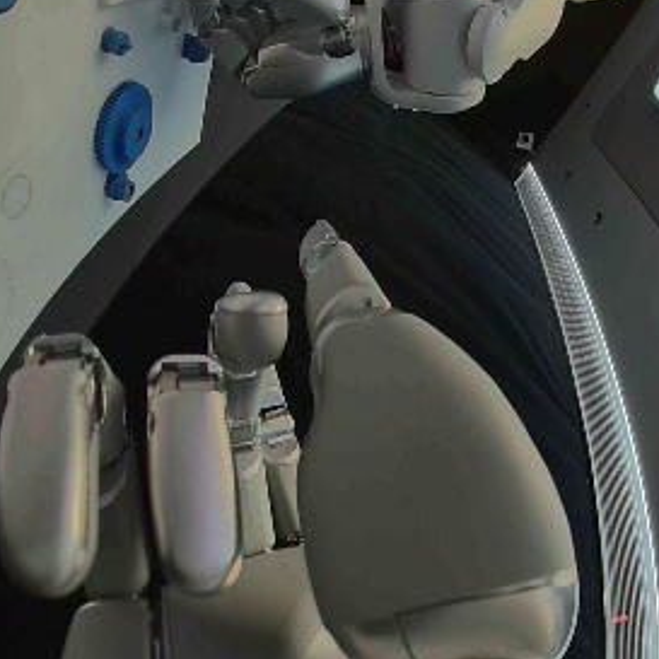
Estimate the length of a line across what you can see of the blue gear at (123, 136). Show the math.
Physical size ≈ 5.5 cm
Opposite edges: (123, 85), (123, 172)
Apparent size = 172 - 85 = 87 px
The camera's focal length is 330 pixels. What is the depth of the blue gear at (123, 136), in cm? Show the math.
Depth = focal length × physical size / apparent size = 330 × 5.5 / 87 = 20.9 cm
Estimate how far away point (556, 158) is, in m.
2.105
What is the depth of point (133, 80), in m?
0.192
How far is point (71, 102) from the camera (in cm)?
14.5
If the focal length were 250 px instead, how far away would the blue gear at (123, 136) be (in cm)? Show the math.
Depth = focal length × physical size / apparent size = 250 × 5.5 / 87 = 15.8 cm
